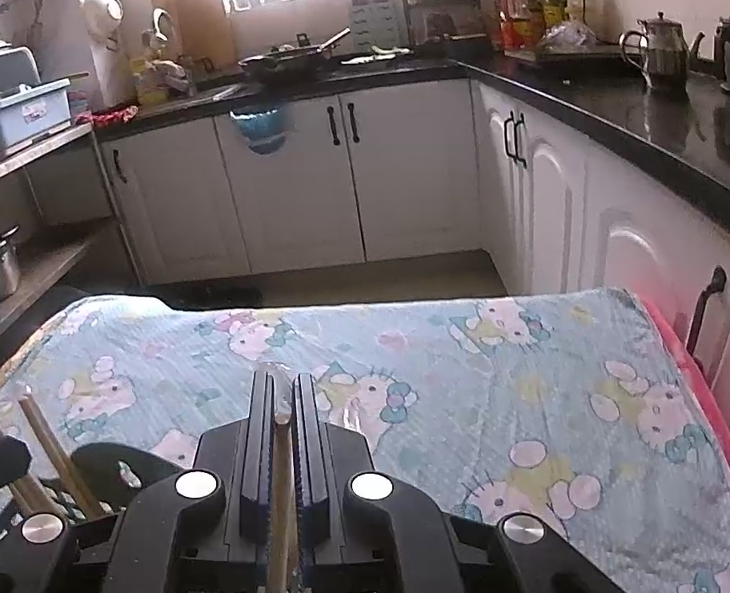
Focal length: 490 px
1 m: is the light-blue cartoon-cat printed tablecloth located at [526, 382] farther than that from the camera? no
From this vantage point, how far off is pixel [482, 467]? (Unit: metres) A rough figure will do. Pixel [482, 467] sits about 0.36 m away.
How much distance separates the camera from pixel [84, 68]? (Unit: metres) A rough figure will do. The depth is 1.53 m.
